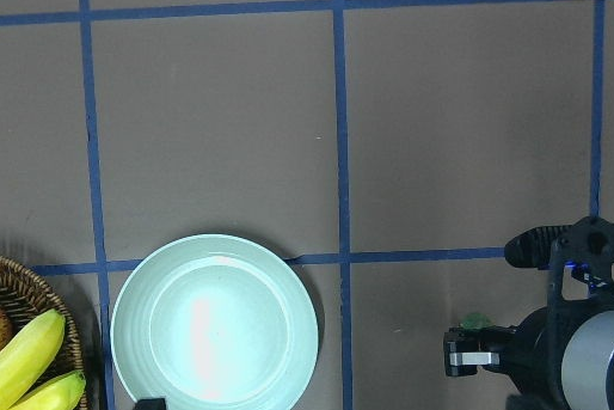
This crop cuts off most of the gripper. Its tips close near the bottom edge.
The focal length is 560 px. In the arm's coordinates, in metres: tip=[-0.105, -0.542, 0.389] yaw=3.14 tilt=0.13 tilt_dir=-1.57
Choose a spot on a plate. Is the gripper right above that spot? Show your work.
Plate: pixel (215, 323)
Going straight down, the gripper lands at: (316, 282)
Offset right in the image: about -0.099 m
Offset up in the image: about -0.038 m
Image right, in the arm's axes = (cos(yaw), sin(yaw)) = (cos(3.14), sin(3.14)) = (-1.000, 0.002)
Image up, in the arm's axes = (-sin(yaw), cos(yaw)) = (-0.002, -1.000)
Move = offset right * image right + offset up * image up = -0.099 * (-1.000, 0.002) + (-0.038) * (-0.002, -1.000) = (0.099, 0.038) m
Goal = tip + move = (-0.105, -0.542) + (0.099, 0.038) = (-0.006, -0.504) m
Length of the move = sqrt(0.099^2 + 0.038^2) = 0.106 m
Lined up (within 0.02 m)? 0.106 >= 0.02, so no
